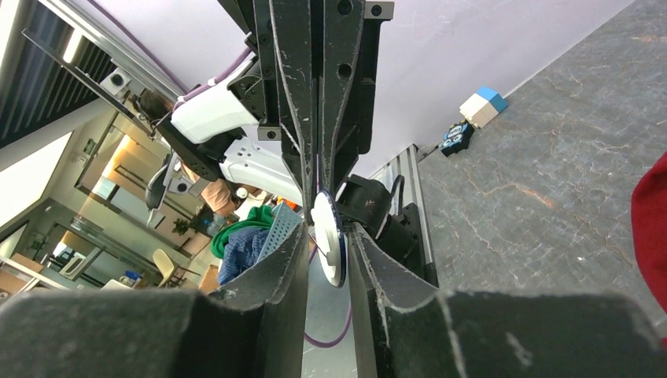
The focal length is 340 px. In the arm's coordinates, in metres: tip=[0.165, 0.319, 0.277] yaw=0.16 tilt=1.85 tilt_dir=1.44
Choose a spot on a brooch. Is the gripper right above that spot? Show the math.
Brooch: pixel (330, 252)
Going straight down, the gripper lands at: (328, 228)
Offset right in the image ~ 0.001 m
Offset up in the image ~ -0.018 m
Image right, in the arm's axes = (cos(yaw), sin(yaw)) = (cos(0.16), sin(0.16)) = (0.987, 0.159)
Image up, in the arm's axes = (-sin(yaw), cos(yaw)) = (-0.159, 0.987)
Move = offset right * image right + offset up * image up = 0.001 * (0.987, 0.159) + (-0.018) * (-0.159, 0.987) = (0.004, -0.018) m
Target = tip + move = (0.165, 0.319) + (0.004, -0.018) = (0.169, 0.301) m
Length of the move = sqrt(0.004**2 + (-0.018)**2) = 0.018 m
Lined up (within 0.02 m)? 0.018 < 0.02, so yes
